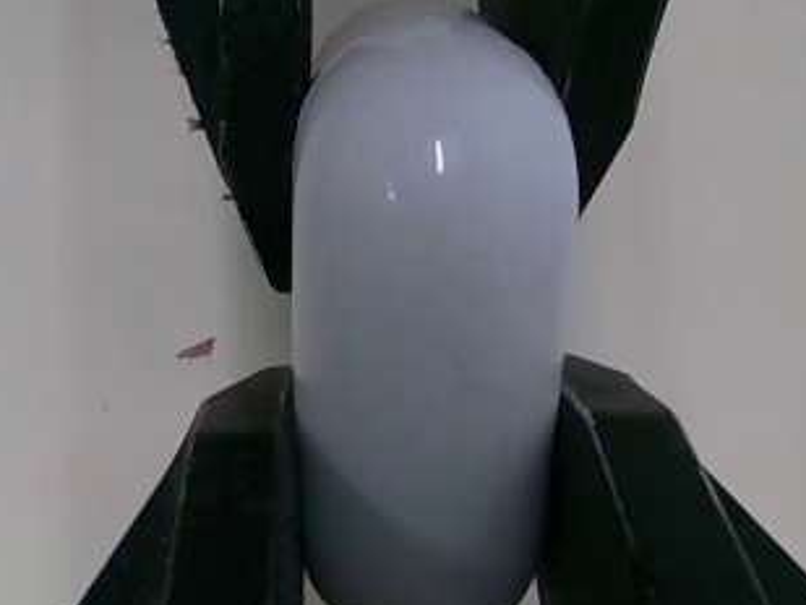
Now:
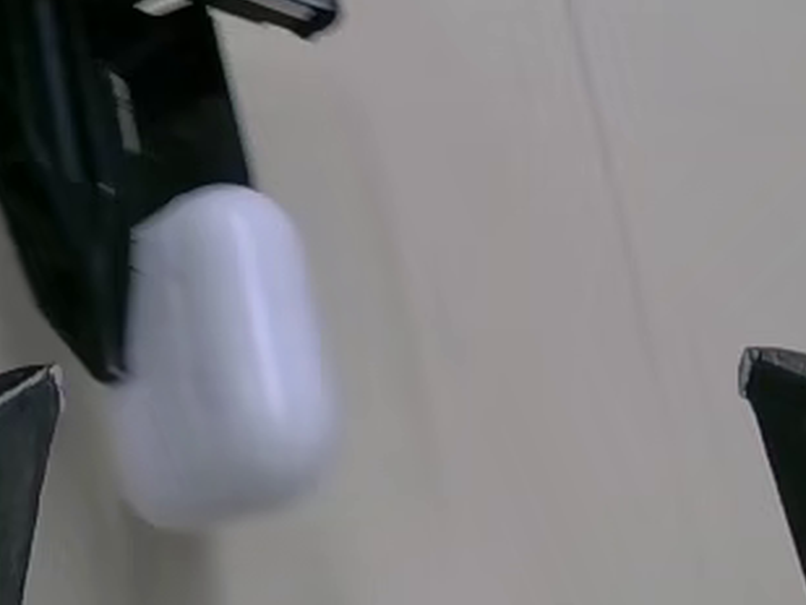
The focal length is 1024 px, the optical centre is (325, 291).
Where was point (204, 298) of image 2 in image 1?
moved
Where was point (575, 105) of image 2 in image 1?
out of view
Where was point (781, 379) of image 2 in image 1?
on the gripper
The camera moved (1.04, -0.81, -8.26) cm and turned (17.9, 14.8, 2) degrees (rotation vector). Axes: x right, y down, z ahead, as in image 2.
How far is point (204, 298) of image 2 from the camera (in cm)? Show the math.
Match in image 1: it moved, so can't triangulate
Estimated depth ~ 16.4 cm
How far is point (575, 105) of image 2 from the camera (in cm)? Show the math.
Match in image 1: out of view, so can't triangulate
Estimated depth ~ 39.7 cm
